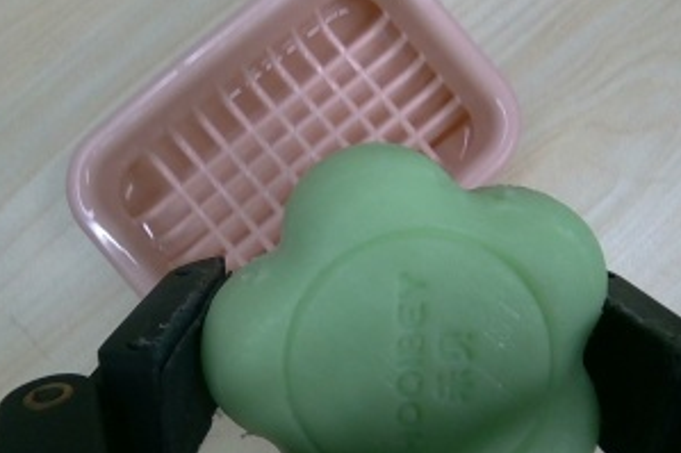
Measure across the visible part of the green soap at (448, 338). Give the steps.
Actual size ~ 5.9 cm
Edge pixels: (203, 338), (586, 338)
Size in pixels = 586 - 203 = 383 px
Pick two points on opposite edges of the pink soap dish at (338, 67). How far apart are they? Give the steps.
Actual size ~ 12.3 cm
Edge pixels: (70, 189), (478, 53)
Size in pixels = sqrt((478 - 70)**2 + (189 - 53)**2) = 430 px
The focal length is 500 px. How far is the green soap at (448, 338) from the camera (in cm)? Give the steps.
Depth = focal length * actual size / size in pixels = 500 * 5.9 / 383 = 7.7 cm
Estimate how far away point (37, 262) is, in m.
0.170
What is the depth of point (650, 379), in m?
0.071
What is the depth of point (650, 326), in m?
0.072
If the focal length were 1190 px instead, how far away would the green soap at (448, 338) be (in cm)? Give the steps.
Depth = focal length * actual size / size in pixels = 1190 * 5.9 / 383 = 18.3 cm
